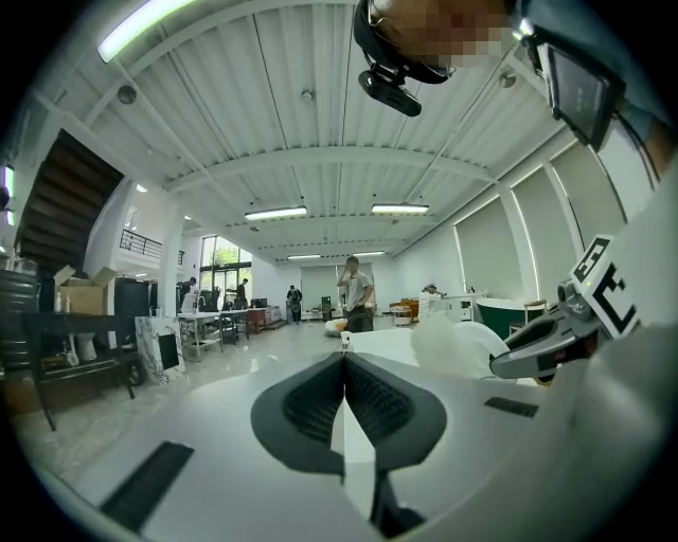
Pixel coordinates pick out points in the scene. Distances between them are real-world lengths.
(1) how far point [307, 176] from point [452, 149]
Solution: 7.5 ft
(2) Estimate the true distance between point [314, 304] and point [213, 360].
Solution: 12.8 ft
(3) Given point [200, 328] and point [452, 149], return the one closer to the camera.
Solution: point [452, 149]
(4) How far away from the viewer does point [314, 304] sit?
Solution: 19.0 ft
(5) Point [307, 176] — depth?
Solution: 7.6 ft
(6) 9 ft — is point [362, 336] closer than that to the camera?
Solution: yep
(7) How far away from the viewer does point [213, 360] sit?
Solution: 6.8 ft
